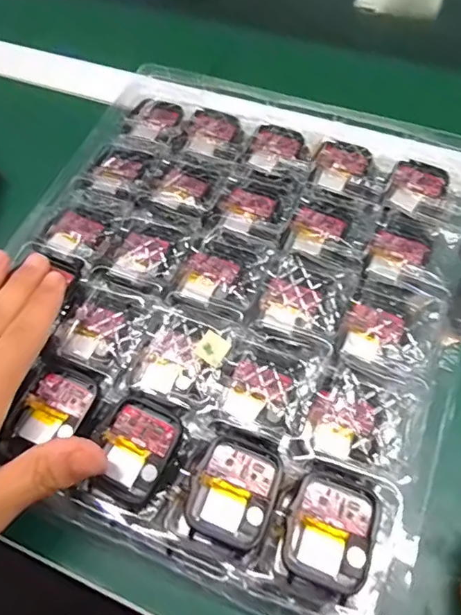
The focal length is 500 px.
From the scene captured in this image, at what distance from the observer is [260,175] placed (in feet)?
1.075

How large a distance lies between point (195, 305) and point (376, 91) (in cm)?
52.4

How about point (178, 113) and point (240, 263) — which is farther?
point (178, 113)

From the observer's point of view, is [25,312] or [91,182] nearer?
[25,312]

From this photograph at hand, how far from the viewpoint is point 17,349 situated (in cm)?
25.5

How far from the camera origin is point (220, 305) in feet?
0.948

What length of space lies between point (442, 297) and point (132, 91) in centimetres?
27.6

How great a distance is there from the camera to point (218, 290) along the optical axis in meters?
0.293

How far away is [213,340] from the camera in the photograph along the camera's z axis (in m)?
0.274

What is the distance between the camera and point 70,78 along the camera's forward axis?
1.672ft

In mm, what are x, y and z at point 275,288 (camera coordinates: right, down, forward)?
(26, -11, 286)

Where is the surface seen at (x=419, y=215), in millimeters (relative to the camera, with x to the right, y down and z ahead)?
(124, -61, 321)

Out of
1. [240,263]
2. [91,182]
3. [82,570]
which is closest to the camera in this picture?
[82,570]

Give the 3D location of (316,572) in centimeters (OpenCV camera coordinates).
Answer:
(3.7, 11.2, 21.9)

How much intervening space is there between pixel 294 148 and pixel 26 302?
200 millimetres

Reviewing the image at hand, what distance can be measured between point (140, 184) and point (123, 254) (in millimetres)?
57

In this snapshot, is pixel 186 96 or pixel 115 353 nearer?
pixel 115 353

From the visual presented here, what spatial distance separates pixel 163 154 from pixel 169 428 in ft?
0.624

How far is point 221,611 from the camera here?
0.252 metres

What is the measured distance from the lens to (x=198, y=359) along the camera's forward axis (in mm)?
271

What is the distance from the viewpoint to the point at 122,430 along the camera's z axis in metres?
0.252

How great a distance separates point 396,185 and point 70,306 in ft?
0.718

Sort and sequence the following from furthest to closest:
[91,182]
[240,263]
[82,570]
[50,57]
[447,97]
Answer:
1. [447,97]
2. [50,57]
3. [91,182]
4. [240,263]
5. [82,570]
